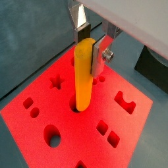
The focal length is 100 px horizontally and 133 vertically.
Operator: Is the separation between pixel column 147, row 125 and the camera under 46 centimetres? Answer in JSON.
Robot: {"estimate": true}
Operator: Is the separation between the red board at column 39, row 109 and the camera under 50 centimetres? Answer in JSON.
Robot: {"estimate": true}
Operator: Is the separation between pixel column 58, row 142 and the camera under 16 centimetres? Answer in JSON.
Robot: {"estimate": false}
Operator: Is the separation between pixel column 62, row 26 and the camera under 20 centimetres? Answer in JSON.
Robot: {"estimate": false}
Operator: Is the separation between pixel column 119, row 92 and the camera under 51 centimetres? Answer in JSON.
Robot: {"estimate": true}
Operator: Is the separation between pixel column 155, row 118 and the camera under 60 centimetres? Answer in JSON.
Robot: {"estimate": true}
